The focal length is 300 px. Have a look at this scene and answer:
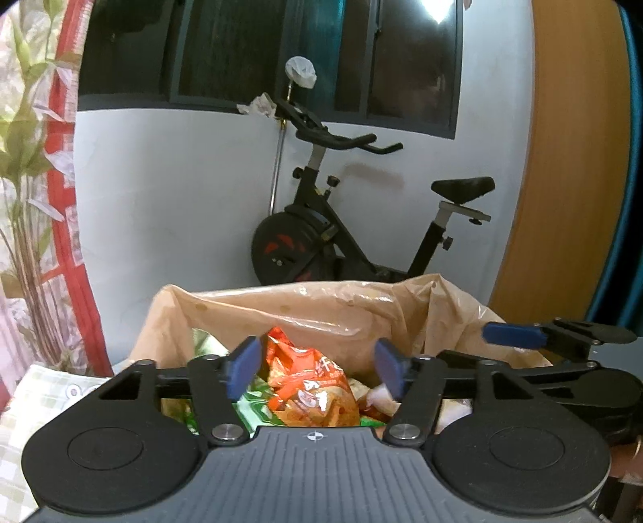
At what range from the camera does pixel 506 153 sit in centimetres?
98.8

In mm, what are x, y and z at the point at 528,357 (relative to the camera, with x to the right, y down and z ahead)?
(181, 73, 199)

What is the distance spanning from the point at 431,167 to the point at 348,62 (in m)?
0.82

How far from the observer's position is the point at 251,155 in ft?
4.56

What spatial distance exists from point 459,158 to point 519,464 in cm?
131.8

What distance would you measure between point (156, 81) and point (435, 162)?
1.27m

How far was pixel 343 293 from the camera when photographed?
29.5 cm

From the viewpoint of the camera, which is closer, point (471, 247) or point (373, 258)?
point (471, 247)

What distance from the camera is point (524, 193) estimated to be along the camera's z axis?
0.58 m

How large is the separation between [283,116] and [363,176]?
0.47 meters

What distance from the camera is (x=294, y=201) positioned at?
51.24 inches

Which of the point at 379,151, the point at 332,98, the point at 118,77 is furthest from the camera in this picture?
the point at 332,98

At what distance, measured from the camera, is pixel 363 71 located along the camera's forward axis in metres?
1.31

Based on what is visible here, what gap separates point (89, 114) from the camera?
25.63 inches

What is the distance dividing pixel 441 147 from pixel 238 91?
3.427 feet

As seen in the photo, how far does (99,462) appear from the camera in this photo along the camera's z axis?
4.1 centimetres

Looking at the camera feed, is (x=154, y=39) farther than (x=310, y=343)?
Yes

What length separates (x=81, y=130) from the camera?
0.65 meters

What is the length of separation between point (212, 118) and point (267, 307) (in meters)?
1.17

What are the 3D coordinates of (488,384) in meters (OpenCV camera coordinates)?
(0.050, 0.033, 0.071)

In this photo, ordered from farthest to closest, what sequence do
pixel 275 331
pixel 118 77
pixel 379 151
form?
pixel 379 151 → pixel 118 77 → pixel 275 331

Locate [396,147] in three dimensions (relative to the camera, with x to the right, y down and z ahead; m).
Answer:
(0.346, -0.535, 1.181)

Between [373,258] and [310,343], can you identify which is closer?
[310,343]
